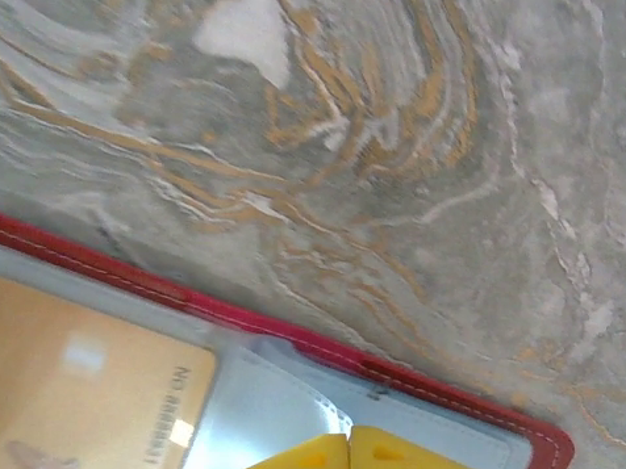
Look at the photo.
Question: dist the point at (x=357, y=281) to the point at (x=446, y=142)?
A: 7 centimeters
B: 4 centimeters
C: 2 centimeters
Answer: B

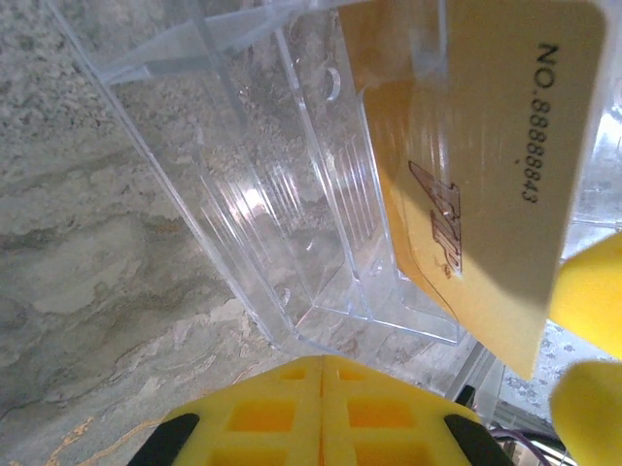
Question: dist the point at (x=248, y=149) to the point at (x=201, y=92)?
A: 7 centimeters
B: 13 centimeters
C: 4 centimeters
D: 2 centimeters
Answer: D

